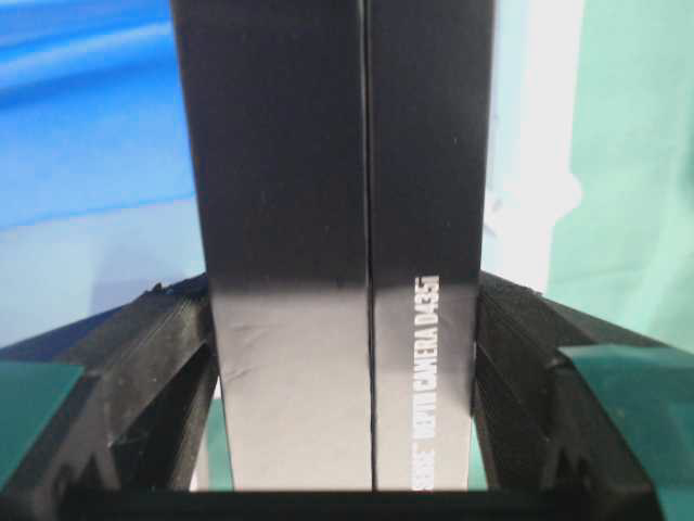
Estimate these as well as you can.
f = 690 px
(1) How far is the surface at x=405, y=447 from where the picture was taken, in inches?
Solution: about 5.6 in
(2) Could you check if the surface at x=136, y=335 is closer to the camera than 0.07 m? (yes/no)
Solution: no
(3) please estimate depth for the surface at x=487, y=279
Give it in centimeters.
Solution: about 14.7 cm
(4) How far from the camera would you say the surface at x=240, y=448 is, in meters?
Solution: about 0.140 m
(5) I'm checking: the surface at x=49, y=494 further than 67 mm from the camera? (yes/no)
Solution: yes
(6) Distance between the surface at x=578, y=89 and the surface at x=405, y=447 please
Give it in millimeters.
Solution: about 348 mm
